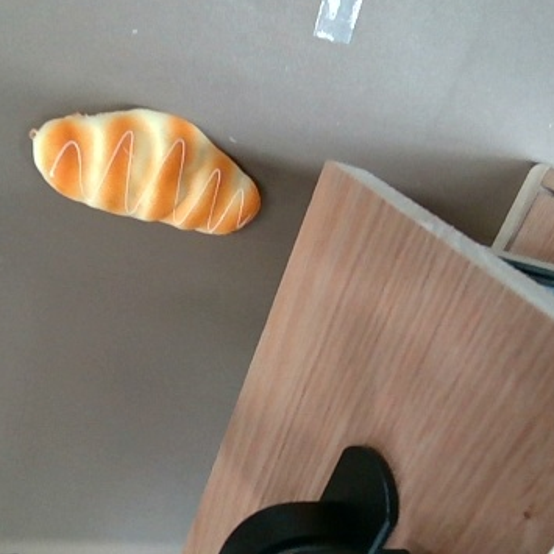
Operator: In the real world, how wide is the striped orange bread roll? Reply in plain English.
Robot: Maybe 59 mm.
Operator: In the real world, how long is the striped orange bread roll? Reply in plain English.
Robot: About 129 mm.
Operator: How far away does the striped orange bread roll sit from the point where this was shot? Reply in plain English.
Robot: Roughly 328 mm from the viewpoint.
